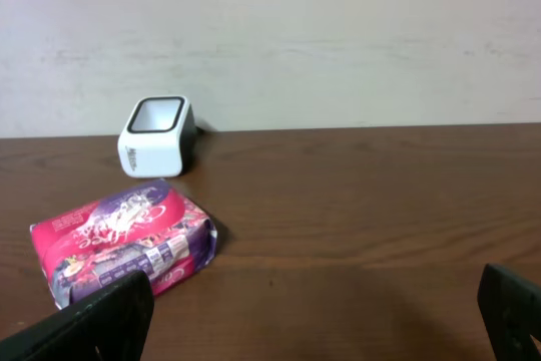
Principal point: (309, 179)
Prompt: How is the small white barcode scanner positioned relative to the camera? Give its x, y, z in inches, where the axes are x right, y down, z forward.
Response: [-8.2, -2.3, 17.5]

